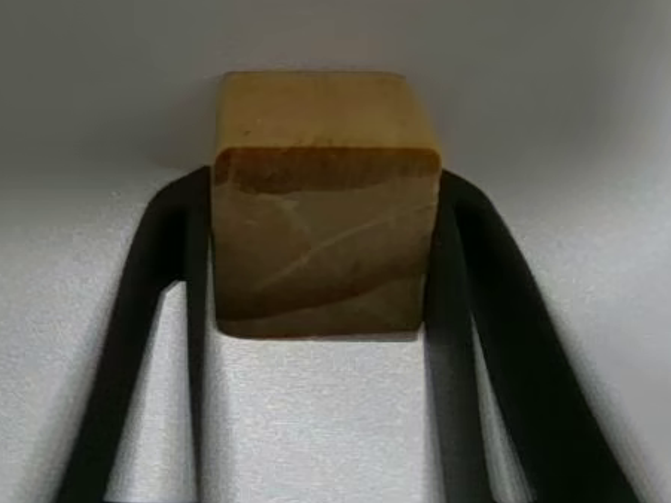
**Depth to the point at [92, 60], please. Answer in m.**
Roughly 0.126 m.

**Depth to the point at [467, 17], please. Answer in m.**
Roughly 0.136 m.

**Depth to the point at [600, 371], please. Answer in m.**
Roughly 0.169 m.

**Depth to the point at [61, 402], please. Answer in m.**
Roughly 0.149 m.

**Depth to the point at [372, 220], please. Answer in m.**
Roughly 0.117 m.

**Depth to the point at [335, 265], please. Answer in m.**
Roughly 0.119 m.

